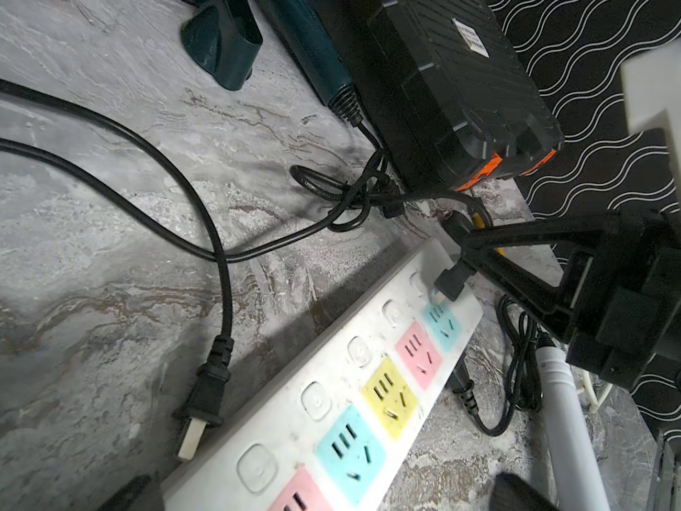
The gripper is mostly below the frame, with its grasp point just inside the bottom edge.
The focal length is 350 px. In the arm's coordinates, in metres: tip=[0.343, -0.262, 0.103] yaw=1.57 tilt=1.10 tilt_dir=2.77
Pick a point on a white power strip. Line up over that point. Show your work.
White power strip: at (271, 504)
Where the gripper would land: (245, 499)
Error right in the picture ≈ 0.011 m
Error up in the picture ≈ -0.002 m
Picture right, in the arm's axes = (cos(yaw), sin(yaw)) = (cos(1.57), sin(1.57)) = (0.001, 1.000)
Picture up, in the arm's axes = (-sin(yaw), cos(yaw)) = (-1.000, 0.001)
Move = error right · picture right + error up · picture up = 0.011 · (0.001, 1.000) + (-0.002) · (-1.000, 0.001) = (0.002, 0.011) m
Target = tip + move = (0.343, -0.262) + (0.002, 0.011) = (0.345, -0.251) m
Length of the move = √(0.002² + 0.011²) = 0.011 m
Lined up already (within 0.02 m)? 0.011 < 0.02, so yes
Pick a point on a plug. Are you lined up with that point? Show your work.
Plug: at (201, 409)
Where the gripper would land: (245, 499)
Error right in the picture ≈ -0.019 m
Error up in the picture ≈ 0.032 m
Picture right, in the arm's axes = (cos(yaw), sin(yaw)) = (cos(1.57), sin(1.57)) = (0.001, 1.000)
Picture up, in the arm's axes = (-sin(yaw), cos(yaw)) = (-1.000, 0.001)
Move = error right · picture right + error up · picture up = -0.019 · (0.001, 1.000) + 0.032 · (-1.000, 0.001) = (-0.032, -0.019) m
Target = tip + move = (0.343, -0.262) + (-0.032, -0.019) = (0.311, -0.281) m
Length of the move = √((-0.032)² + (-0.019)²) = 0.037 m
Lined up (within 0.02 m)? 0.037 ≥ 0.02, so no
